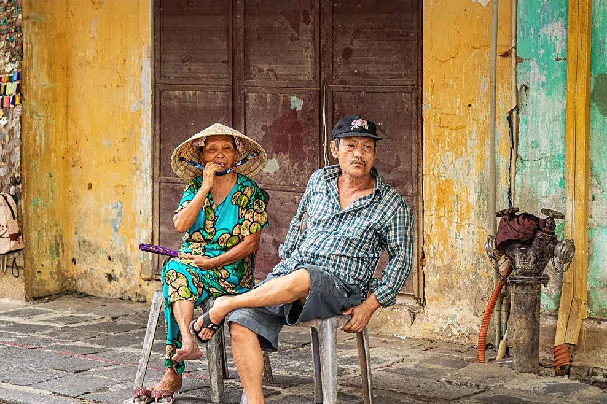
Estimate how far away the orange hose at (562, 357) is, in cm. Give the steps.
Edges: (561, 344), (561, 366)
Actual span ≈ 13.1 cm
Span in the image = 366 − 344 = 22 px
Focal length ≈ 1690 px
Depth = focal length × actual span ÷ span in the image = 1690 × 13.1 ÷ 22 = 1006.3 cm
